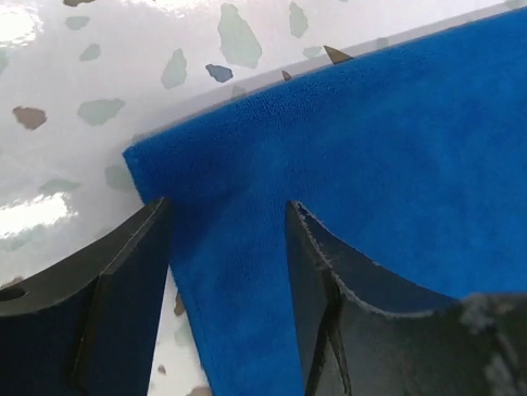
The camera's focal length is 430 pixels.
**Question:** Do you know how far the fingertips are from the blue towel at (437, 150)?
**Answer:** 4.5 inches

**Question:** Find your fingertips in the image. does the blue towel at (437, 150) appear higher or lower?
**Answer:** higher

